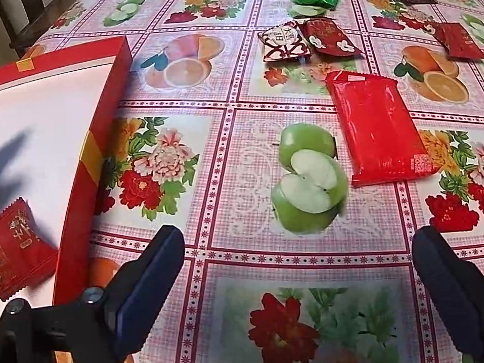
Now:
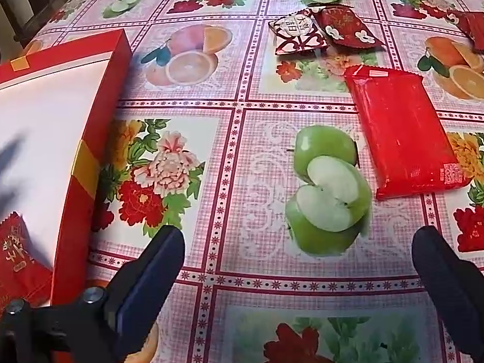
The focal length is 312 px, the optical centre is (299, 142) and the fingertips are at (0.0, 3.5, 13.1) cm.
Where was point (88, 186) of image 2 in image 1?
[93, 173]
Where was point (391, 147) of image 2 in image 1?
[366, 142]
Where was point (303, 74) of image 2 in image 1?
[288, 79]
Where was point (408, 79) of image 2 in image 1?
[384, 83]
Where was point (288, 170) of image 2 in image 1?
[273, 161]
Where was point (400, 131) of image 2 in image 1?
[375, 128]
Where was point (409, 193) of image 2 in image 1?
[383, 181]
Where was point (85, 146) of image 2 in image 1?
[92, 137]
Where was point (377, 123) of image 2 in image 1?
[354, 122]
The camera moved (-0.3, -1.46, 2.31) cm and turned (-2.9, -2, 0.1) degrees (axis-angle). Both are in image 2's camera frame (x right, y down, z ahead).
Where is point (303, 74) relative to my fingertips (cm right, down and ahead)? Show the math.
Match in image 1: (288, 79)
Lens distortion: too large to triangulate
Depth by eye ≈ 23.8 cm
Right of the camera = (x − centre x) × depth ÷ focal length = (303 − 299) × 23.8 ÷ 312 = 0.3 cm
Down from the camera = (y − centre y) × depth ÷ focal length = (74 − 142) × 23.8 ÷ 312 = -5.2 cm
Offset = (right, down, depth) − fingertips = (0.3, -5.2, 23.8) − (0.0, 3.5, 13.1) = (0.3, -8.7, 10.7) cm
Is that point where the fingertips would close? no
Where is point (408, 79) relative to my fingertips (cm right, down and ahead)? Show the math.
Match in image 1: (384, 83)
Lens distortion: small
Corrected for the turn = (384, 83) rotated by (2.9, 2, -0.1) degrees = (397, 66)
Disparity in y = 66 − 79 = -13 px
Pixels from centre = 66 − 142 = -76 px
Depth = (focal length × move down − pixels from centre × move ahead) ÷ disparity = (312 × (-1.46) − (-76) × 2.31) ÷ (-13) = (-455.52 − (-175.56)) ÷ (-13) = -279.96 ÷ (-13) = 21.5 cm
Right of the camera ≈ 8.0 cm
Down from the camera ≈ -4.6 cm
Offset = (right, down, depth) − fingertips = (8.0, -4.6, 21.5) − (0.0, 3.5, 13.1) = (8.0, -8.1, 8.4) cm
Is that point where the fingertips would close? no
